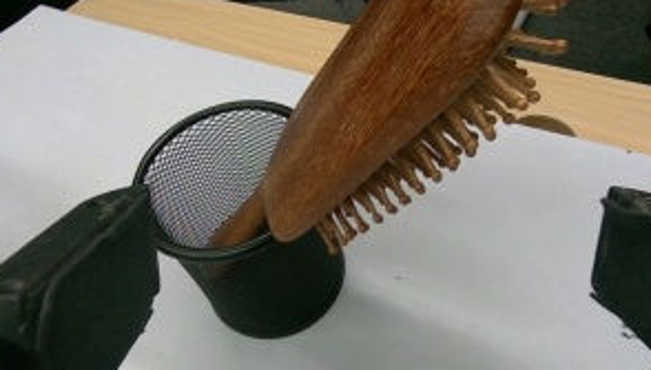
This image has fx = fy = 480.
**Question:** How far does the spot at pixel (348, 3) sit from the spot at pixel (346, 54), in millimetres?
**Answer:** Roughly 1587 mm.

**Question:** Check the photo: how much farther is the spot at pixel (348, 3) than the spot at pixel (499, 158), in millimetres?
**Answer:** Roughly 1304 mm.

**Question:** Tell me how far into the scene the spot at pixel (346, 260) sits, measured from the camera. Give it in millimetres.
**Answer:** Roughly 290 mm.

**Question:** Looking at this photo, what's the depth of the spot at pixel (561, 193), in millimetres?
**Answer:** Roughly 295 mm.

**Question:** Is the spot at pixel (545, 207) more in the foreground than the spot at pixel (346, 54)? (yes/no)
**Answer:** No.

**Question:** If I'm looking through this camera, how far away is the spot at pixel (209, 333), in millimetres?
**Answer:** Roughly 275 mm.

